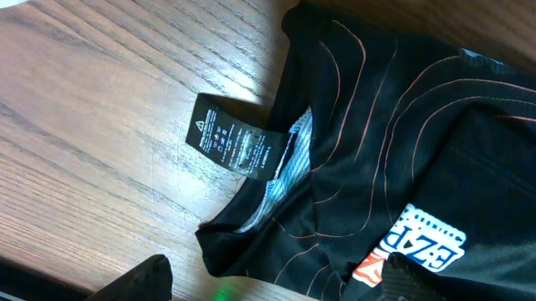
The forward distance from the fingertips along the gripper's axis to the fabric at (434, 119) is 5.7 cm.
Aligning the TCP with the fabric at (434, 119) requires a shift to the right.
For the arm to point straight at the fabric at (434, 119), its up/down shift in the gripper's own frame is 3.3 cm up.
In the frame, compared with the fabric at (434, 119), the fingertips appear lower.
